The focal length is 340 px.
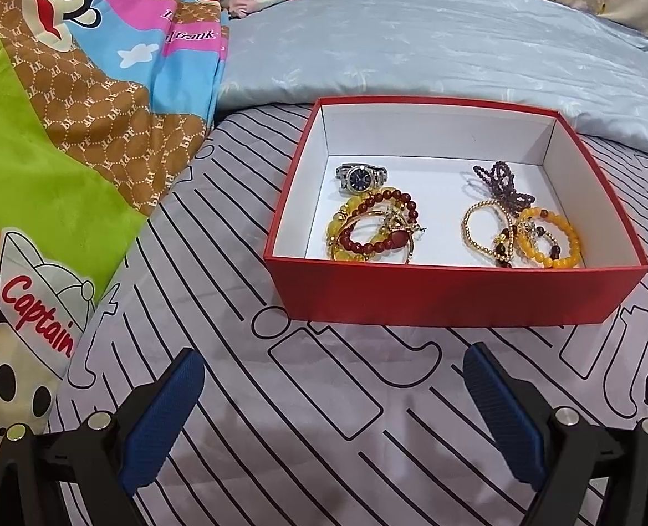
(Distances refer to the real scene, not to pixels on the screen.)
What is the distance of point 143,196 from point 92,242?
0.126 metres

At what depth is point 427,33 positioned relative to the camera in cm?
46.0

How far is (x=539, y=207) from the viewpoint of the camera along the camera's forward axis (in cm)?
25.3

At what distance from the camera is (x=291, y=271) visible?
0.575 feet

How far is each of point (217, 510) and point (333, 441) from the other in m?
0.082

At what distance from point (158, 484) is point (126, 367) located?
0.287 feet

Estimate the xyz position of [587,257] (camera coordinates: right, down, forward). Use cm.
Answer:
(20.3, -0.2, 20.6)

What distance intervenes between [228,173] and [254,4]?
2.166 ft

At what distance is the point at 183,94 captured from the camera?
1.238ft

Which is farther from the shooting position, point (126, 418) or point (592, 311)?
point (592, 311)

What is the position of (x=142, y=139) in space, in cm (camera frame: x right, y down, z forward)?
(-22.6, -15.1, 36.1)

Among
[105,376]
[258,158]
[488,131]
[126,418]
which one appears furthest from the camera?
[258,158]

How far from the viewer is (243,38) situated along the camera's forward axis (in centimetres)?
52.0

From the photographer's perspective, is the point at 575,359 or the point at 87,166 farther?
the point at 87,166

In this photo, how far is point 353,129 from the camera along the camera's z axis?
0.974 feet

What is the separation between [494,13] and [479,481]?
0.898m

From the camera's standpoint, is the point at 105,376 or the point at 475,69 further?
the point at 475,69

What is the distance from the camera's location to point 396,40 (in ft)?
1.427

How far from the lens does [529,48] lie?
422 mm

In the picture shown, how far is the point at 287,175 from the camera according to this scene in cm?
21.2

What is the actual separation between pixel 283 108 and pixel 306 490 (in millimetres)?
399

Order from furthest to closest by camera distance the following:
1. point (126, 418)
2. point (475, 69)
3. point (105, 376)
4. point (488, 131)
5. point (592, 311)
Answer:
point (475, 69)
point (488, 131)
point (105, 376)
point (592, 311)
point (126, 418)

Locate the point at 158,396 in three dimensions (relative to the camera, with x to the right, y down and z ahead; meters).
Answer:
(-0.046, 0.037, 0.082)
